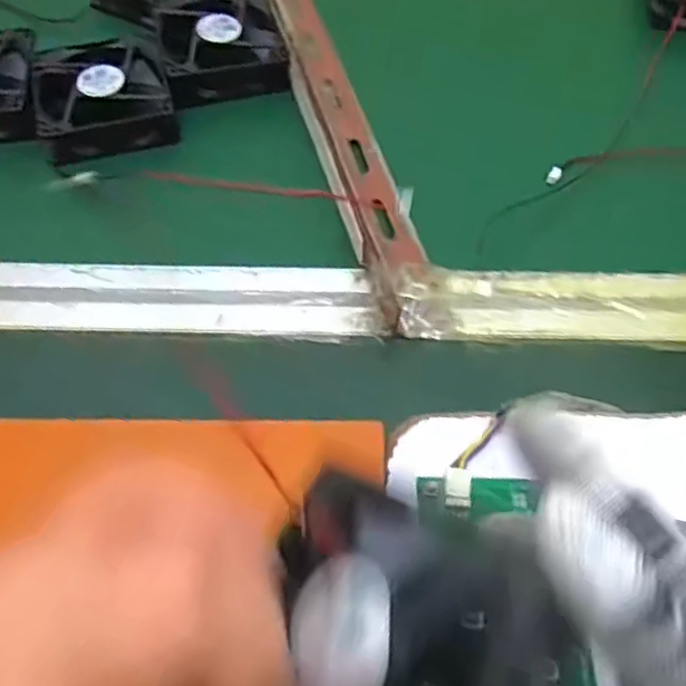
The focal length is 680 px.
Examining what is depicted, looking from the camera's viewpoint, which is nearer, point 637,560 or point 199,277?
point 637,560

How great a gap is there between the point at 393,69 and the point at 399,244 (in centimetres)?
21.0

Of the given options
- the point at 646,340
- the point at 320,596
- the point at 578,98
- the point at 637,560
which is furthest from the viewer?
the point at 578,98

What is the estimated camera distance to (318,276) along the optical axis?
0.380 meters

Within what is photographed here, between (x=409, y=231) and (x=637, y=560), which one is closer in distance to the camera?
(x=637, y=560)

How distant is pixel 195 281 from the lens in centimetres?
37.6

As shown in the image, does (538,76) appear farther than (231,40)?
Yes

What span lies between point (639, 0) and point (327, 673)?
1.824ft

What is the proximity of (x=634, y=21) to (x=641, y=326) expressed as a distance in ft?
0.973

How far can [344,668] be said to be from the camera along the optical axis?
159 mm

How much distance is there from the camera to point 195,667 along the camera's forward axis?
14.8cm

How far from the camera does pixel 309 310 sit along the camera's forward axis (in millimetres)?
369

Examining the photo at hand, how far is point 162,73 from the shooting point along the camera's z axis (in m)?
0.429

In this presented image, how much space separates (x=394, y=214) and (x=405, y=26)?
0.215m

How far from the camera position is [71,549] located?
0.539 feet

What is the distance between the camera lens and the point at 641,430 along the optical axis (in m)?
0.320

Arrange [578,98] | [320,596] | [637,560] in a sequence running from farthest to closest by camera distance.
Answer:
[578,98]
[320,596]
[637,560]

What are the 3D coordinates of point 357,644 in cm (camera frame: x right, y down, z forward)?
(0.3, 6.9, 16.1)

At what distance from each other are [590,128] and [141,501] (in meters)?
0.494

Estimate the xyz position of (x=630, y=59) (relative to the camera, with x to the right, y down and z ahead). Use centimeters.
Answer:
(22.6, -22.2, 53.0)

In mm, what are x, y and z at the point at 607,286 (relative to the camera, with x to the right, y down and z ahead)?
(147, -32, 381)

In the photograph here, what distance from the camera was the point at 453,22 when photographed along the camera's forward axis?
1.755 feet
